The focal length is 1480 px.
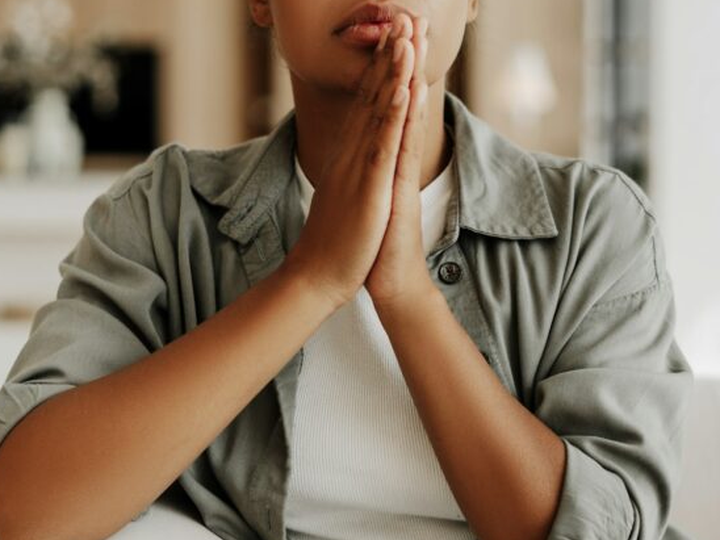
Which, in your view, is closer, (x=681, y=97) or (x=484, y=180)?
(x=484, y=180)

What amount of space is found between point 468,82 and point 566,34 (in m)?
0.54

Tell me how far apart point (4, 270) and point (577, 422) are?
453 centimetres

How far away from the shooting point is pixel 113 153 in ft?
26.0

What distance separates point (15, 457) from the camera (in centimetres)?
106

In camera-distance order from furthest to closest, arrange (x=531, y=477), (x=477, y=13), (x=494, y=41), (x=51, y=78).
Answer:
(x=494, y=41) > (x=51, y=78) > (x=477, y=13) > (x=531, y=477)

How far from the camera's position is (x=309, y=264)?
1057 millimetres

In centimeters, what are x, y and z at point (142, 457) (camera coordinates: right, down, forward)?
(-15, 13, 105)

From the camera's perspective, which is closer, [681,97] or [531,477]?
[531,477]

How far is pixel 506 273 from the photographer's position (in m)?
1.16

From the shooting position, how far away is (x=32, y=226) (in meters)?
5.25

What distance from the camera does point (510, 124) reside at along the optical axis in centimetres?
710

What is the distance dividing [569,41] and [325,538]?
20.8 ft

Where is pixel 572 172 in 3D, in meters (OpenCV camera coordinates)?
(0.17, -0.08, 1.20)

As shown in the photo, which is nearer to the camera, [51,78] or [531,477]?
[531,477]

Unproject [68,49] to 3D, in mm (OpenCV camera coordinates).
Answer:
(-1181, -897, 6028)

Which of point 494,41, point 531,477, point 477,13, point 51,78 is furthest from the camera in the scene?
point 494,41

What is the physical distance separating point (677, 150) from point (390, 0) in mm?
3833

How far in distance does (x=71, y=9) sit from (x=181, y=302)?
6556 millimetres

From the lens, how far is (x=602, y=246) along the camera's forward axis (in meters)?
1.17

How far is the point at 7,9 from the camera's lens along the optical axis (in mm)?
7483

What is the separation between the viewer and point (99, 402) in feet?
3.47

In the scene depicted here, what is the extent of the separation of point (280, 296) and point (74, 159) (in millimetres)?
4612
